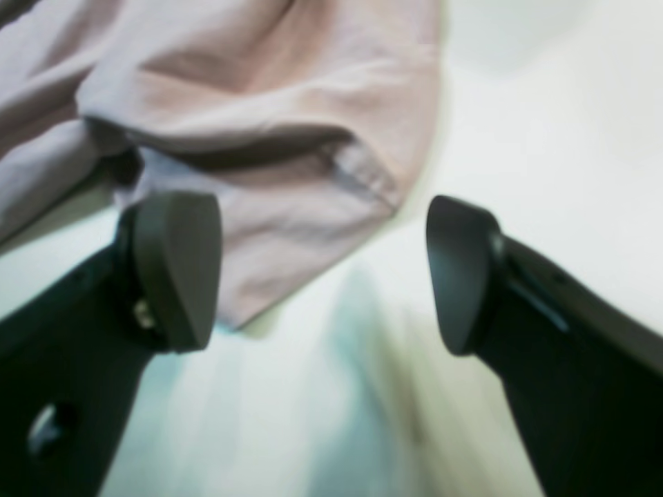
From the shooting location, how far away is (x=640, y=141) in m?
0.146

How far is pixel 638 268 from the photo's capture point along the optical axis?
133 mm

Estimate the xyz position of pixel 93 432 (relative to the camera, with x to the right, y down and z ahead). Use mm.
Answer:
(-42, 32, 65)

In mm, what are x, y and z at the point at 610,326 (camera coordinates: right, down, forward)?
(42, 12, 57)

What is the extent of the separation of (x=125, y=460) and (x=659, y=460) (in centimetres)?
18.1

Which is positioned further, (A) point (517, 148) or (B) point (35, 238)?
(B) point (35, 238)

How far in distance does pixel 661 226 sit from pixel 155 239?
0.164m

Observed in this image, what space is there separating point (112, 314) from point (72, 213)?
17.3 cm

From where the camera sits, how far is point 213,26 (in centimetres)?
18.1

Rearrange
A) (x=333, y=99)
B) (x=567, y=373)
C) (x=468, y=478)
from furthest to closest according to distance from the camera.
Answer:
(x=333, y=99)
(x=468, y=478)
(x=567, y=373)

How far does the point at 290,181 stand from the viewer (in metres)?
0.172

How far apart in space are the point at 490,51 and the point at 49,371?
7.77 inches

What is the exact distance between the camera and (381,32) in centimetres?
18.4

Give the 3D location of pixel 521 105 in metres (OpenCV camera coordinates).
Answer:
(0.081, -0.061, 0.162)

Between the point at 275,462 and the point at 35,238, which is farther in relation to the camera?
the point at 35,238

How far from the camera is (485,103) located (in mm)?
166

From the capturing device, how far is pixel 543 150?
0.505ft

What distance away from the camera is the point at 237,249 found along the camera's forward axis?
0.559 ft

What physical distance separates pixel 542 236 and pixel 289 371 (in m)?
0.111

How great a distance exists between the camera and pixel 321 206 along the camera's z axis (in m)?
0.165

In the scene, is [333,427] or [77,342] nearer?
[77,342]

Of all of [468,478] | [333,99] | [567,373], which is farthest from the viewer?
[333,99]

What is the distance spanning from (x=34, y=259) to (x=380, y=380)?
197 millimetres
